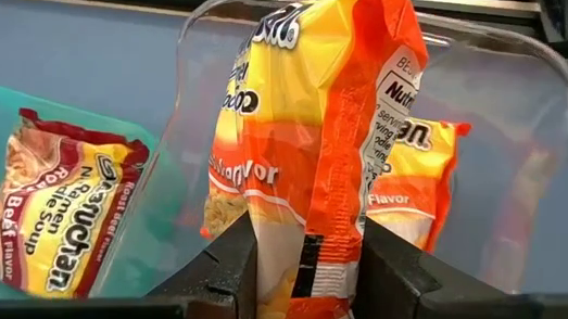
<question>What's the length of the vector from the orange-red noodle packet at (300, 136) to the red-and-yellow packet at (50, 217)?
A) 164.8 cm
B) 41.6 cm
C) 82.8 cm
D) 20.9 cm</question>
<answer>D</answer>
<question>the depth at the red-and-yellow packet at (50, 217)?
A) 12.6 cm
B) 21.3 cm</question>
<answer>B</answer>
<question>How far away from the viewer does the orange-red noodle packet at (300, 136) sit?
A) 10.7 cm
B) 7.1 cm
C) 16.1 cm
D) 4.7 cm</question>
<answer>B</answer>
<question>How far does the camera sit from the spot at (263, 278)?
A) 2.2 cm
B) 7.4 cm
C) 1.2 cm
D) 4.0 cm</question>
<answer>B</answer>
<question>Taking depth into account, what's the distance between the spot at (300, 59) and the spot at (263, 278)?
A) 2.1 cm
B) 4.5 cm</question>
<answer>B</answer>
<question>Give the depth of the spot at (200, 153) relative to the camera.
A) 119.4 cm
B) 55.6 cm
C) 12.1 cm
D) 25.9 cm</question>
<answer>D</answer>
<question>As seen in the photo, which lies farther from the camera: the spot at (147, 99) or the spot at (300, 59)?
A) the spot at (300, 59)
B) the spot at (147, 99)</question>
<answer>B</answer>
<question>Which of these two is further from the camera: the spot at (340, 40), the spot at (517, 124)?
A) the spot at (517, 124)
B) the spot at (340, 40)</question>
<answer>A</answer>
